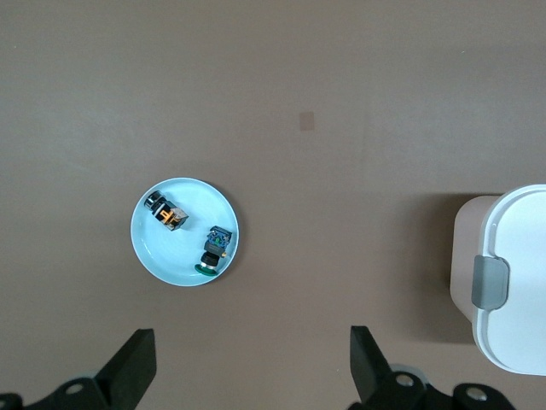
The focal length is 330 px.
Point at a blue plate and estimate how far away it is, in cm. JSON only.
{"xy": [169, 254], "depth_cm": 57.5}
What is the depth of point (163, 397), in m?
0.61
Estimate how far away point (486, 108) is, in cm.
51.5
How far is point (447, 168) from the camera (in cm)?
52.8
